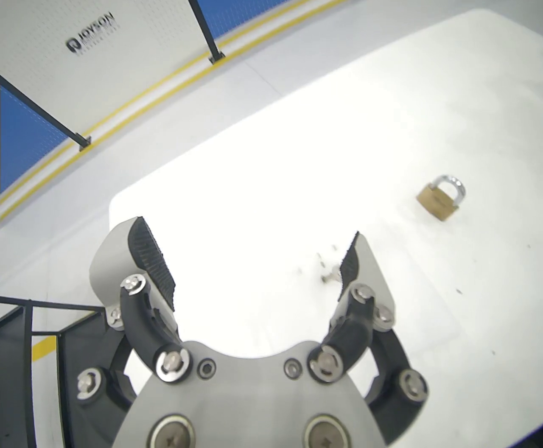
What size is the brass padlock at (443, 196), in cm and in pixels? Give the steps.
Real size ≈ 4.3 cm
Opposite edges: (430, 183), (457, 209)
Size in the image = √((457 − 430)² + (209 − 183)²) = 37 px
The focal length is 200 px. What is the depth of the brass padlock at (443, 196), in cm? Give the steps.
Depth = focal length × real size ÷ size in the image = 200 × 4.3 ÷ 37 = 23.2 cm
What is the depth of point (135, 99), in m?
1.702
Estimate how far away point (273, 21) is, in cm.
161.8
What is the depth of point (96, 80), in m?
1.473
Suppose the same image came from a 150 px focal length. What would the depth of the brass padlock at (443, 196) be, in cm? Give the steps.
Depth = focal length × real size ÷ size in the image = 150 × 4.3 ÷ 37 = 17.4 cm
